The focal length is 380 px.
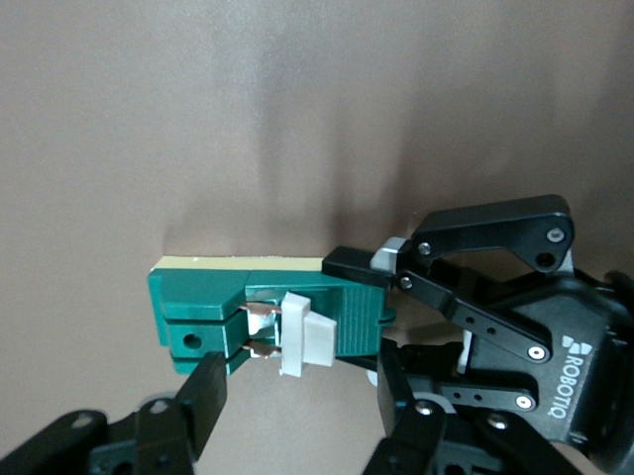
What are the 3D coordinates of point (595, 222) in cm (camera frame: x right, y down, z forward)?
(14.3, -0.9, 19.6)

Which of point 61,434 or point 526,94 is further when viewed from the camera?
point 526,94

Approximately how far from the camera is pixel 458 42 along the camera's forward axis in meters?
0.169

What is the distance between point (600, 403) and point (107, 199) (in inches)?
9.51

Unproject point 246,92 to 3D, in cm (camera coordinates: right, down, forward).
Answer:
(-3.4, -6.9, 17.9)

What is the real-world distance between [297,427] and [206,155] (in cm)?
18.0

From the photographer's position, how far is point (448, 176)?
19.0cm

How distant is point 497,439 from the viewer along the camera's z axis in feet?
0.320

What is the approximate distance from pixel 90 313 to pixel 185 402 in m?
0.135

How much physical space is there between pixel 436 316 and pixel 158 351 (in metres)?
0.166

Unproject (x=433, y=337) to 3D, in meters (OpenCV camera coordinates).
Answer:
(0.066, 0.058, 0.222)

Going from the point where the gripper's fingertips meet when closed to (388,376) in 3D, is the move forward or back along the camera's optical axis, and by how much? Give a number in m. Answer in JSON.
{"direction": "back", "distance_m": 0.027}

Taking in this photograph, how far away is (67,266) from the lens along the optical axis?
0.213 meters

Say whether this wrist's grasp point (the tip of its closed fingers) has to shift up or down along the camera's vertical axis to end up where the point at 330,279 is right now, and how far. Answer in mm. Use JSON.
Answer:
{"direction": "up", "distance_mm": 40}

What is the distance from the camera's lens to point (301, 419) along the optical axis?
0.808ft

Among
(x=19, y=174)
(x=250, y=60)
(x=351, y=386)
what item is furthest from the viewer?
(x=351, y=386)

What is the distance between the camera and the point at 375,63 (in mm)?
173

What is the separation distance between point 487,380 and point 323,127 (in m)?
0.136

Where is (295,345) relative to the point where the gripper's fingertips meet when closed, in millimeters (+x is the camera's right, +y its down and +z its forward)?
(0, -12, 8)

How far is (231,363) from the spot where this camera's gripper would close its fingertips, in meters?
0.035

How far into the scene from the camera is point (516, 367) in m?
0.159

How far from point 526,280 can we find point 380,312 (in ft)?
0.214

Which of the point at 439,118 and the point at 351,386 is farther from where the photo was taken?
the point at 351,386

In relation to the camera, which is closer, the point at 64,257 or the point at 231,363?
the point at 231,363

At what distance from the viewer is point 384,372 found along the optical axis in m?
0.141

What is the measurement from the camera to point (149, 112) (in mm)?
183

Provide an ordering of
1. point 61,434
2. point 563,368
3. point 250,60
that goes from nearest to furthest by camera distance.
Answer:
point 61,434 → point 563,368 → point 250,60
